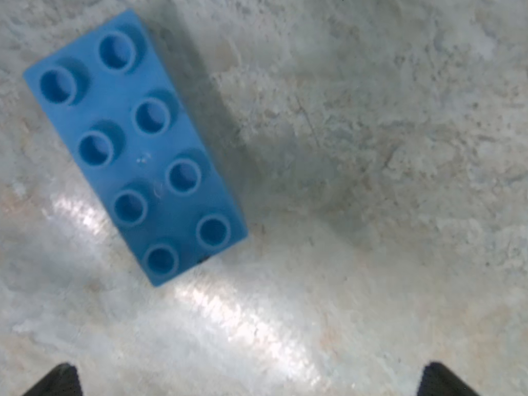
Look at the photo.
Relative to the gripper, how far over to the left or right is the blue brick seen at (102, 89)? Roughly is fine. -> Left: 4 cm
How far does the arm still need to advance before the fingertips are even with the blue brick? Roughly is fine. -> About 3 cm
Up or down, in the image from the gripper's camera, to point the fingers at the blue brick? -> Up
